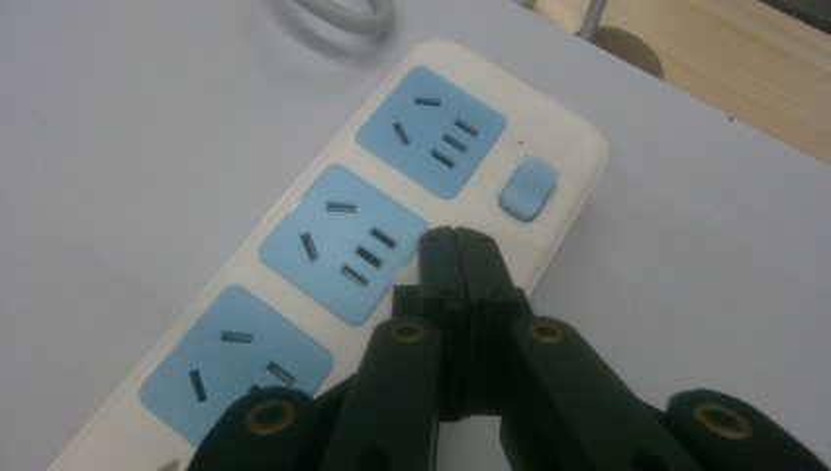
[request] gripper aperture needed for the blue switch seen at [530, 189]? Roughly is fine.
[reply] The blue switch seen at [530, 189]: about 1 cm.
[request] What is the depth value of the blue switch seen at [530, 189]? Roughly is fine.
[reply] Approximately 12 cm.
